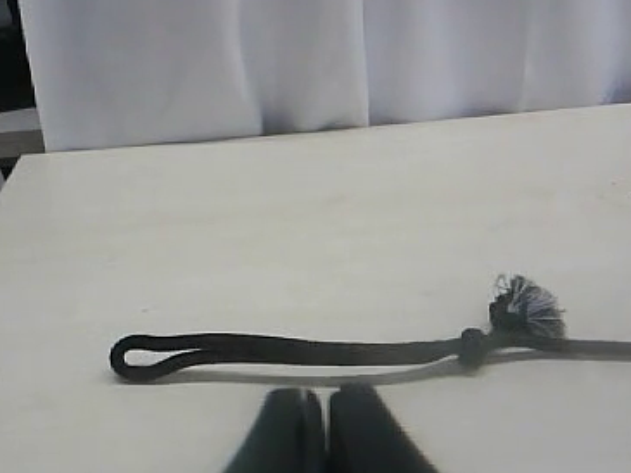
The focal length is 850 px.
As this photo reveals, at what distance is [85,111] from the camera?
68.8 centimetres

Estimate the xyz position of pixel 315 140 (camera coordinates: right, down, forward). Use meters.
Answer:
(0.000, -0.077, 0.686)

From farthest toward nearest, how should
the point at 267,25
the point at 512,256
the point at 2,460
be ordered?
the point at 267,25, the point at 512,256, the point at 2,460

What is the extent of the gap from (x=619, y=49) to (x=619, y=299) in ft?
0.995

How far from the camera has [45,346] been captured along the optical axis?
47.1 centimetres

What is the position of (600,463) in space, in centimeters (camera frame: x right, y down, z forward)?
(12.2, 9.8, 36.4)

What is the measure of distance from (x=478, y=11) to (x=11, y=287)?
39.9 cm

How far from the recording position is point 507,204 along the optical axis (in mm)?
569

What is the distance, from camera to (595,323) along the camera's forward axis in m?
0.448

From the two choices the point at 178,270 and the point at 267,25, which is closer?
the point at 178,270

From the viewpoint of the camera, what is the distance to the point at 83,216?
0.603 m

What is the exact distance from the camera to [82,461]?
0.390m

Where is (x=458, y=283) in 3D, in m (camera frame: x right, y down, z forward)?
(0.083, 0.028, 0.492)

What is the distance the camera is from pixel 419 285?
49.3 cm

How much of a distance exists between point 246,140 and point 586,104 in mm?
282

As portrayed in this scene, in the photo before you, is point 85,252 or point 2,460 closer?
point 2,460

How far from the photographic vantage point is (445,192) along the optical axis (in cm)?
59.1

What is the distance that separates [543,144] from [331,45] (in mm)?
179

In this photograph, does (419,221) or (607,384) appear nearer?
(607,384)

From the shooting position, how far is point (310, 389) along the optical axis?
416mm

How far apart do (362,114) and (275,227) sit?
0.169 m

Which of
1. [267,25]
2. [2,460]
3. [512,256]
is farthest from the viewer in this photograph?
[267,25]

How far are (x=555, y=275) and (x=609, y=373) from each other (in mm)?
90
